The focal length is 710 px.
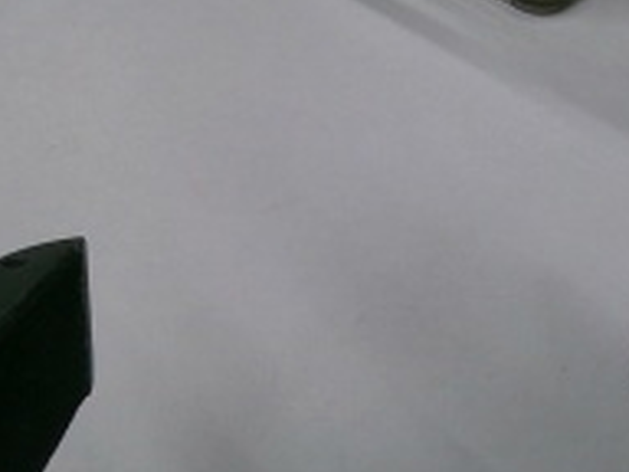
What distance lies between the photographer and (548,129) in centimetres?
18.3

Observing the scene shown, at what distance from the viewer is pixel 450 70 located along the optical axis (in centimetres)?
20.2

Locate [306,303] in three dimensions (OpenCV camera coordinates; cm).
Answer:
(-0.2, 1.5, 15.6)

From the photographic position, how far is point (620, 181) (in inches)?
6.69

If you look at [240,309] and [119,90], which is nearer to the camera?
[240,309]

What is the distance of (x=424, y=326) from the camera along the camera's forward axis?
0.493ft

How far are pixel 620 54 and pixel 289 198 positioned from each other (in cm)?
10.3

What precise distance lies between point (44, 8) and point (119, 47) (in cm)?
4.2

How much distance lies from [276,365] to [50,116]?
0.110 metres

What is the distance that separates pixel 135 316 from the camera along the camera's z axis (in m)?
0.158

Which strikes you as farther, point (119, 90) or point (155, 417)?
point (119, 90)

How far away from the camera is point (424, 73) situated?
0.661ft

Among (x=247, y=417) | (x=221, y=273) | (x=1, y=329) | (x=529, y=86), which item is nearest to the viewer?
(x=1, y=329)

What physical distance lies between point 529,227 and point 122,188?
0.101 meters

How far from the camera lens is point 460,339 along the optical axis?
0.484 ft

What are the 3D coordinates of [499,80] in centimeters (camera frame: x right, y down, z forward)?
(5.1, -4.3, 19.7)

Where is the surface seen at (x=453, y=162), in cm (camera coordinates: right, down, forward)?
(3.5, -1.8, 17.9)

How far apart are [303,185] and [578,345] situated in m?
0.074

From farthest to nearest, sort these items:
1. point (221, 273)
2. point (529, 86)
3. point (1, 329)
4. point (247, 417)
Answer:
point (529, 86) → point (221, 273) → point (247, 417) → point (1, 329)

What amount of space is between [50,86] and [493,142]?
13.2cm

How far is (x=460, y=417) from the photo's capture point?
13.7 centimetres

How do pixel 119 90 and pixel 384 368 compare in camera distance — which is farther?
pixel 119 90

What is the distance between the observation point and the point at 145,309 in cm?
15.9
